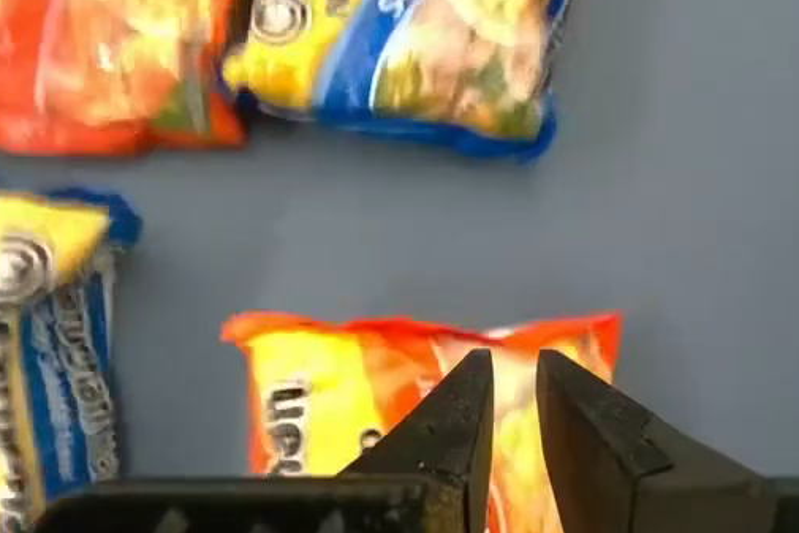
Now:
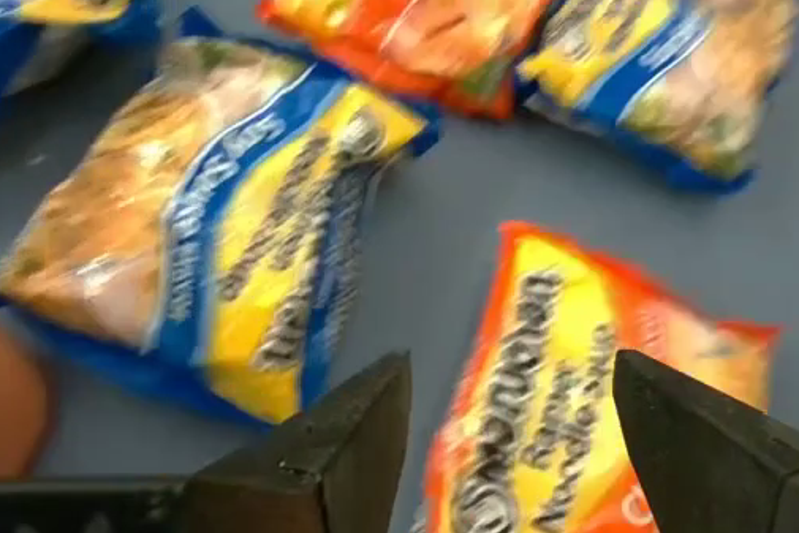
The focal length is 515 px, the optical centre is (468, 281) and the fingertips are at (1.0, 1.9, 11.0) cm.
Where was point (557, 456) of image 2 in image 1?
out of view
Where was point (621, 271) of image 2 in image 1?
[392, 331]
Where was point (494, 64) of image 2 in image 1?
[188, 82]
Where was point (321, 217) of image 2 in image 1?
[1, 401]
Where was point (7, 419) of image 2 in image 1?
out of view
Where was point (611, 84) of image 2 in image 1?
[349, 55]
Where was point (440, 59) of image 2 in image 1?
[121, 97]
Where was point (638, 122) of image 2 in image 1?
[394, 101]
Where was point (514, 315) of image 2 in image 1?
[270, 443]
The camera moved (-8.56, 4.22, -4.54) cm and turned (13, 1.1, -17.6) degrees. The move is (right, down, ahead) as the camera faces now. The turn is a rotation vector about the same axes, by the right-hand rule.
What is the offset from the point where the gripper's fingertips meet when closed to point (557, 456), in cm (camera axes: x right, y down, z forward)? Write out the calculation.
Same point in image 1: out of view, so can't triangulate
Depth by eye ~ 14.9 cm
Right of the camera = (x - centre x) * depth / focal length = (557 - 468) * 14.9 / 515 = 2.6 cm
Down from the camera = (y - centre y) * depth / focal length = (456 - 281) * 14.9 / 515 = 5.1 cm
Offset = (right, down, depth) - fingertips = (2.6, 5.1, 14.9) - (1.0, 1.9, 11.0) = (1.6, 3.2, 3.9) cm
Would the fingertips close on that exact spot? no
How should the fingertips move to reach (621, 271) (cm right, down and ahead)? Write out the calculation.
Same point in image 1: (392, 331)
Lens distortion: small
Corrected for the turn = (392, 331) rotated by (-13, -1.1, 17.6) degrees = (348, 423)
Shift in x = 348 - 621 = -273 px
Pixels from centre = 348 - 468 = -120 px
Depth = (focal length * move right - pixels from centre * move ahead) / shift = (515 * (-8.56) - (-120) * (-4.54)) / (-273) = (-4408.4 - 544.8) / (-273) = -4953.2 / (-273) = 18.1 cm
Right of the camera = (x - centre x) * depth / focal length = (621 - 468) * 18.1 / 515 = 5.4 cm
Down from the camera = (y - centre y) * depth / focal length = (271 - 281) * 18.1 / 515 = -0.4 cm
Offset = (right, down, depth) - fingertips = (5.4, -0.4, 18.1) - (1.0, 1.9, 11.0) = (4.4, -2.3, 7.1) cm
Would the fingertips close on that exact spot? no
